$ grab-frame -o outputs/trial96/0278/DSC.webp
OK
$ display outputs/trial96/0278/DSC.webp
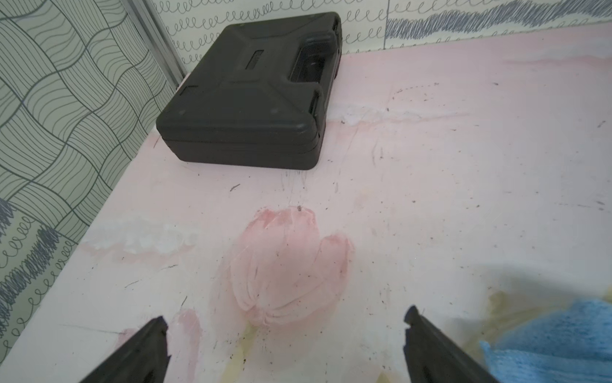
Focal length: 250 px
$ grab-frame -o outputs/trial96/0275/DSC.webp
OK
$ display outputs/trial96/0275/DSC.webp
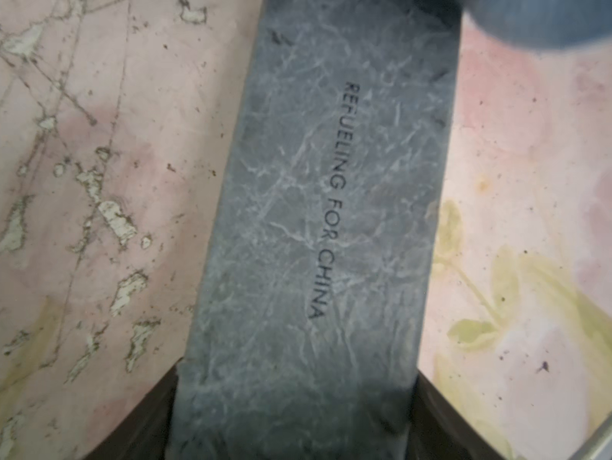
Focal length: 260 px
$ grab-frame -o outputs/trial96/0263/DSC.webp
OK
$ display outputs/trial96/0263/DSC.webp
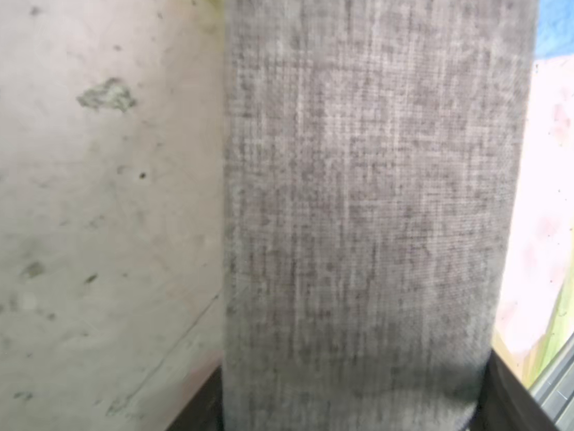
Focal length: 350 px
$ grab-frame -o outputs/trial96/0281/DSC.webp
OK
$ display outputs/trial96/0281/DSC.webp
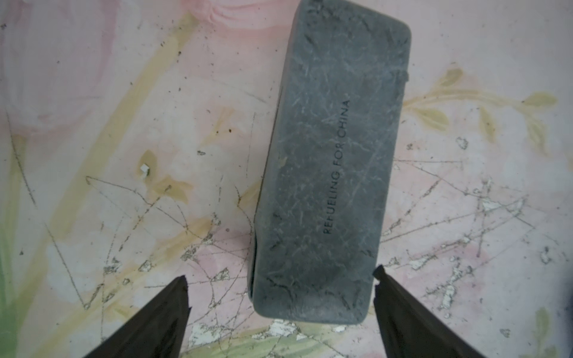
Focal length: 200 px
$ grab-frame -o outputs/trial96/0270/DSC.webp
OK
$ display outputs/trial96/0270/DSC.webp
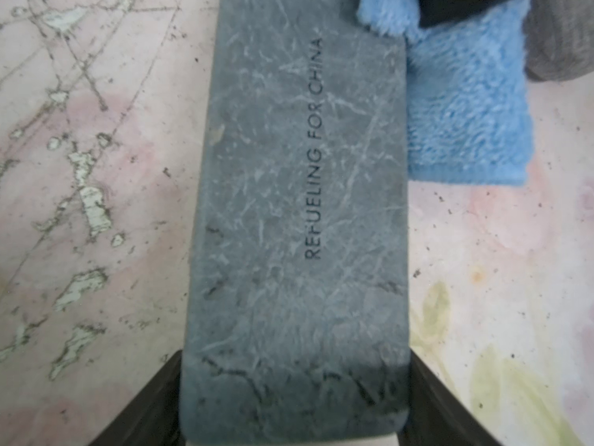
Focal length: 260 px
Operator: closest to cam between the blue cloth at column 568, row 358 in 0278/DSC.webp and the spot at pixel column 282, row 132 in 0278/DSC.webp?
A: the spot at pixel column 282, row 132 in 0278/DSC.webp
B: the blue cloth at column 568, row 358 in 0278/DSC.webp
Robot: B
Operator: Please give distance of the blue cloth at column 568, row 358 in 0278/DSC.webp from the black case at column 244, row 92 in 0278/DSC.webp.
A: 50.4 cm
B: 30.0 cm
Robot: B
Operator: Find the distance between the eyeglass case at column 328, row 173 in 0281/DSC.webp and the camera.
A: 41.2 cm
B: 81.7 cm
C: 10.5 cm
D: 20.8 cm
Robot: C
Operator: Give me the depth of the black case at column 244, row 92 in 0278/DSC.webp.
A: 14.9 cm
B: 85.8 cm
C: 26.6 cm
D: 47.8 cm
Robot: C
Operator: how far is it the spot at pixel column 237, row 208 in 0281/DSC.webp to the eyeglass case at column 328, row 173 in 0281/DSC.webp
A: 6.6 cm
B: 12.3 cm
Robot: A
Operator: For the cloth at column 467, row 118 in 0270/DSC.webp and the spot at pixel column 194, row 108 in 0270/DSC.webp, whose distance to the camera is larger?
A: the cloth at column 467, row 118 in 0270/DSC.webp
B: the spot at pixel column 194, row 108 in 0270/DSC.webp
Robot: B
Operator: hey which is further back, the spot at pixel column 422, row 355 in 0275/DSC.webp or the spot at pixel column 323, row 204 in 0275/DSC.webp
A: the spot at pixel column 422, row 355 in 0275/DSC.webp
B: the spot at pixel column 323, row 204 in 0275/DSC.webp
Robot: A
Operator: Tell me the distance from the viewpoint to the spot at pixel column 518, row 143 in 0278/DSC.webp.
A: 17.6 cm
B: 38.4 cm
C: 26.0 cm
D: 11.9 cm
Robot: C
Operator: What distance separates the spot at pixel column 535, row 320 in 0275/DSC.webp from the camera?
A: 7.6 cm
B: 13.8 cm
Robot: B
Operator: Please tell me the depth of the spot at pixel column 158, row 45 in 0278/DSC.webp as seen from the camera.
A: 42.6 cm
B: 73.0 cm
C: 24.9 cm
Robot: A
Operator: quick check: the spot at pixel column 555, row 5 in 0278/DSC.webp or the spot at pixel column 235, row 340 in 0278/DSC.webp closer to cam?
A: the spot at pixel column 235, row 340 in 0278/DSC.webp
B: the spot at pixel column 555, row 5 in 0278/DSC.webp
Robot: A
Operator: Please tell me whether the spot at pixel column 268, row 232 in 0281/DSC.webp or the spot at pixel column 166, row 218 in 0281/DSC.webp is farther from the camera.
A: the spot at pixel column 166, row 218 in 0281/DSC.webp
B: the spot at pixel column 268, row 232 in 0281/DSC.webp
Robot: A
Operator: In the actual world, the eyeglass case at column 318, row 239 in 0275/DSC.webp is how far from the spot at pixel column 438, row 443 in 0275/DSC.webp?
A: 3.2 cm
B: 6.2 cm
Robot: B
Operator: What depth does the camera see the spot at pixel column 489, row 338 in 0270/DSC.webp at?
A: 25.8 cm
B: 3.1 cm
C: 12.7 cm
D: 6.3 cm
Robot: C
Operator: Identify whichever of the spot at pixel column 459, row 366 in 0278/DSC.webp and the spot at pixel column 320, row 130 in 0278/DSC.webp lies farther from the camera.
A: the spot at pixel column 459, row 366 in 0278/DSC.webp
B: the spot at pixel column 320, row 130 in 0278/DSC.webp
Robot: B
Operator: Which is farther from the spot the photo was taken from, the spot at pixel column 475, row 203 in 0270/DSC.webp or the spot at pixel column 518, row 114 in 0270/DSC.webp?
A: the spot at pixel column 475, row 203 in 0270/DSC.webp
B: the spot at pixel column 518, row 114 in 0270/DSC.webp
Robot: A
